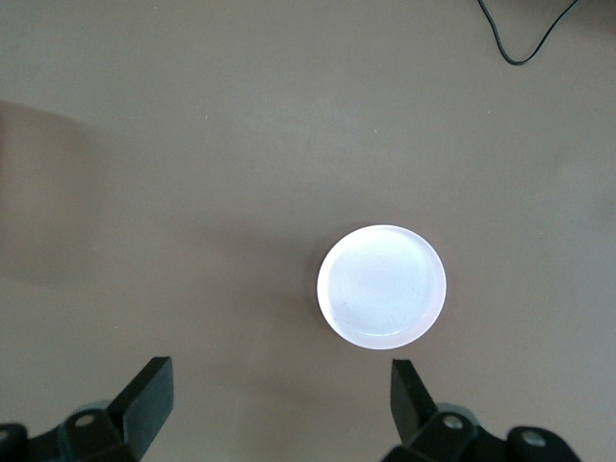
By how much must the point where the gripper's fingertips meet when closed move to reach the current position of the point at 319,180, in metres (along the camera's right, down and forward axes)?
(0.023, -0.135, 0.374)

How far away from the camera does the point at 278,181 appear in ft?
1.77

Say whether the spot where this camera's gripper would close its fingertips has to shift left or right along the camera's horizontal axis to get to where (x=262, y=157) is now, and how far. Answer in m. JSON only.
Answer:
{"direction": "left", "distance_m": 0.058}

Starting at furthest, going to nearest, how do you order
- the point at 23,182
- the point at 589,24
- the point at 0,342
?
the point at 0,342
the point at 23,182
the point at 589,24

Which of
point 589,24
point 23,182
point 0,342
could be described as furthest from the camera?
point 0,342

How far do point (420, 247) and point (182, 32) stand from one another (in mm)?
453

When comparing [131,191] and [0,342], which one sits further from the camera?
[0,342]

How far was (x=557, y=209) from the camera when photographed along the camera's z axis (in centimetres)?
53.4

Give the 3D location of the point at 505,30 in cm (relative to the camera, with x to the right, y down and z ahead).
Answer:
(26.6, -27.6, 50.3)

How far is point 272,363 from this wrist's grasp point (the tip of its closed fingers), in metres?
0.44

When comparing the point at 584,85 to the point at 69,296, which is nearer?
the point at 584,85

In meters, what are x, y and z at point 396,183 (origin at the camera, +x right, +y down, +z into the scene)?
(0.123, -0.071, 0.535)

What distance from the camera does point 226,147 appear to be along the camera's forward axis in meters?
0.54

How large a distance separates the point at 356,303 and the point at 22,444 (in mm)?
482

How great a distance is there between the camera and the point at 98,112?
1.749 ft

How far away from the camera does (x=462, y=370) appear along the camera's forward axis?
0.57 metres

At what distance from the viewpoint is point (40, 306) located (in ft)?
1.89

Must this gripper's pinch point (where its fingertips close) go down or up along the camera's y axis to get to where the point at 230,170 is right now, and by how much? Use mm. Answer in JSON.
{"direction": "up", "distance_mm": 149}

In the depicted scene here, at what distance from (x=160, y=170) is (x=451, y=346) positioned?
0.51 m

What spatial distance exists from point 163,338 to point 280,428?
0.771ft

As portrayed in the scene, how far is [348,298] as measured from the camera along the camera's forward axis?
1.823 feet

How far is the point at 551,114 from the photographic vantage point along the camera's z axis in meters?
0.52

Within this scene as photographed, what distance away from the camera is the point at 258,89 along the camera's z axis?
523 mm

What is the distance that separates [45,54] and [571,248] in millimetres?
807

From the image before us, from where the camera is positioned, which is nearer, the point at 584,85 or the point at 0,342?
the point at 584,85

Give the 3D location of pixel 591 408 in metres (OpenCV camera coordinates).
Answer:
(0.435, 0.273, 0.572)

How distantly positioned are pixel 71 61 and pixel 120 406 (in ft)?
1.90
